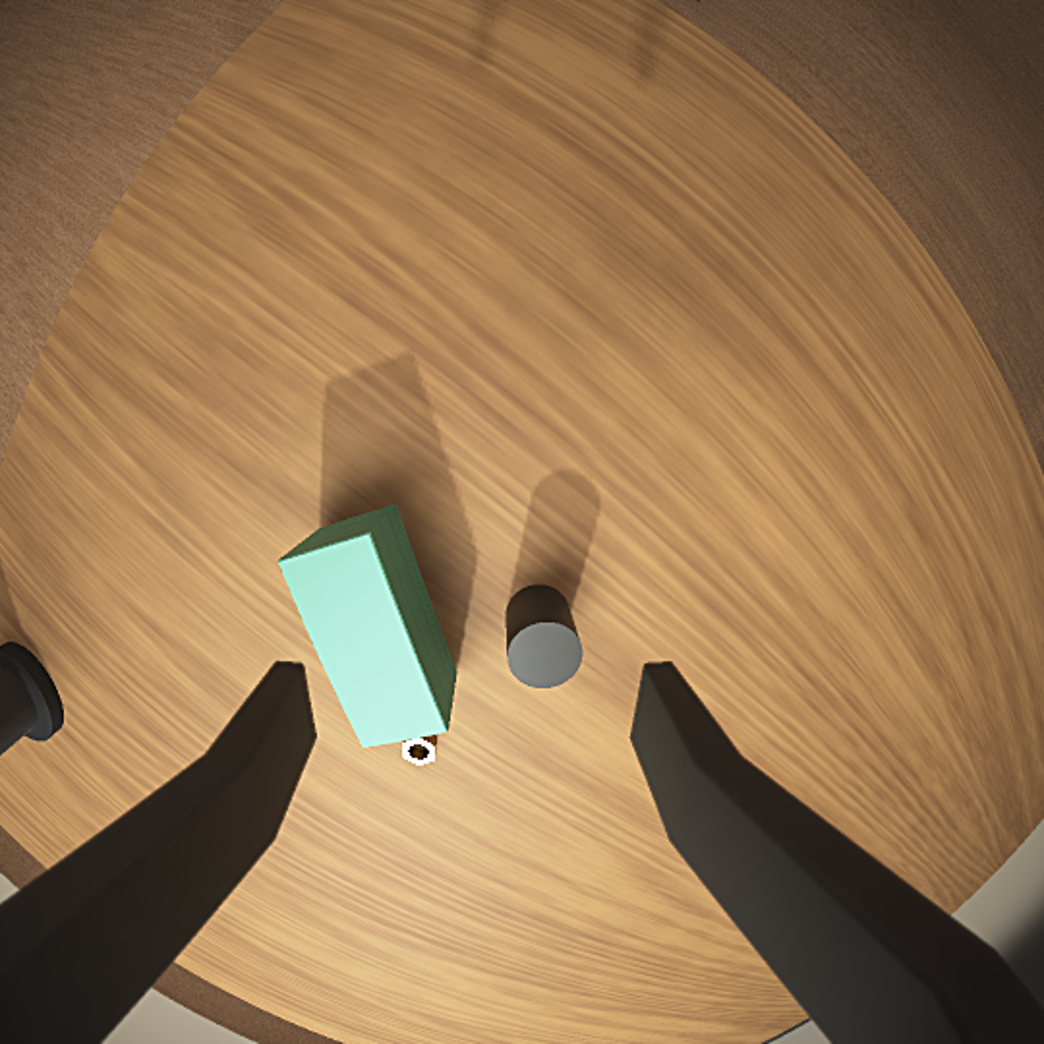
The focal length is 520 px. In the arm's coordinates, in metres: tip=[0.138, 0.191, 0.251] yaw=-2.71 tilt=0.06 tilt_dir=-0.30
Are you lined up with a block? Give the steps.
Block: pixel (374, 627)
Spot straight below the gripper: (487, 517)
Error right in the image: about -0.047 m
Error up in the image: about -0.035 m
Image right, in the arm's axes = (cos(yaw), sin(yaw)) = (cos(-2.71), sin(-2.71)) = (-0.908, -0.418)
Image up, in the arm's axes = (-sin(yaw), cos(yaw)) = (0.418, -0.908)
Move = error right * image right + error up * image up = -0.047 * (-0.908, -0.418) + (-0.035) * (0.418, -0.908) = (0.028, 0.051) m
Goal = tip + move = (0.138, 0.191) + (0.028, 0.051) = (0.166, 0.242) m
Distance to move = sqrt(0.028^2 + 0.051^2) = 0.058 m
Lined up (within 0.02 m)? 0.058 >= 0.02, so no
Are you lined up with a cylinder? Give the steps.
Cylinder: pixel (542, 637)
Spot straight below the gripper: (487, 517)
Error right in the image: about 0.026 m
Error up in the image: about -0.043 m
Image right, in the arm's axes = (cos(yaw), sin(yaw)) = (cos(-2.71), sin(-2.71)) = (-0.908, -0.418)
Image up, in the arm's axes = (-sin(yaw), cos(yaw)) = (0.418, -0.908)
Move = error right * image right + error up * image up = 0.026 * (-0.908, -0.418) + (-0.043) * (0.418, -0.908) = (-0.042, 0.028) m
Goal = tip + move = (0.138, 0.191) + (-0.042, 0.028) = (0.096, 0.219) m
Distance to move = sqrt((-0.042)^2 + 0.028^2) = 0.050 m
Lined up (within 0.02 m)? 0.050 >= 0.02, so no
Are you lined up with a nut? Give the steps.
Nut: pixel (418, 753)
Spot straight below the gripper: (487, 517)
Error right in the image: about -0.041 m
Error up in the image: about -0.146 m
Image right, in the arm's axes = (cos(yaw), sin(yaw)) = (cos(-2.71), sin(-2.71)) = (-0.908, -0.418)
Image up, in the arm's axes = (-sin(yaw), cos(yaw)) = (0.418, -0.908)
Move = error right * image right + error up * image up = -0.041 * (-0.908, -0.418) + (-0.146) * (0.418, -0.908) = (-0.024, 0.150) m
Goal = tip + move = (0.138, 0.191) + (-0.024, 0.150) = (0.114, 0.341) m
Distance to move = sqrt((-0.024)^2 + 0.150^2) = 0.152 m
Lined up (within 0.02 m)? 0.152 >= 0.02, so no
